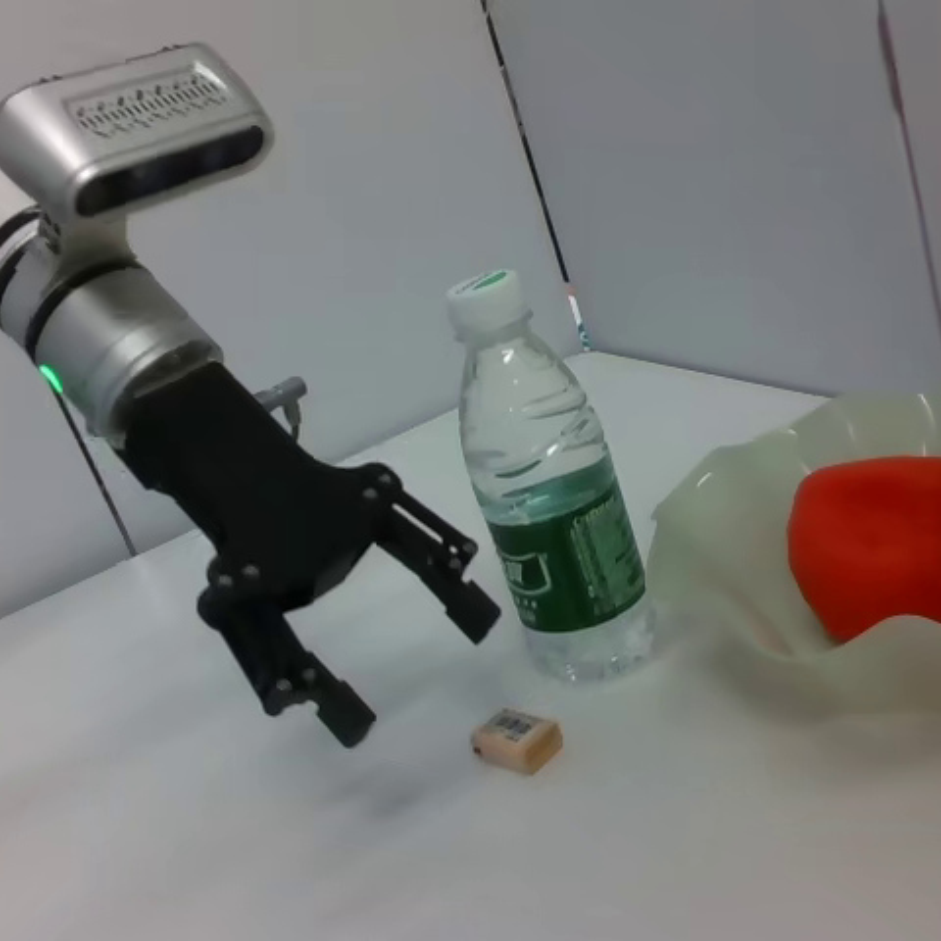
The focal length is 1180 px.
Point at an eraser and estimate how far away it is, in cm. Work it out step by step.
Position in the image: (516, 740)
Edges: (474, 731), (558, 752)
Size in pixels = √((558 - 474)² + (752 - 731)²) = 87 px
Actual size ≈ 3.5 cm
Depth = focal length × actual size / size in pixels = 1180 × 3.5 / 87 = 47.5 cm
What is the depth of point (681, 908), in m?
0.379
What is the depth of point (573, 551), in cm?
48.8
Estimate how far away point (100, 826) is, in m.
0.545
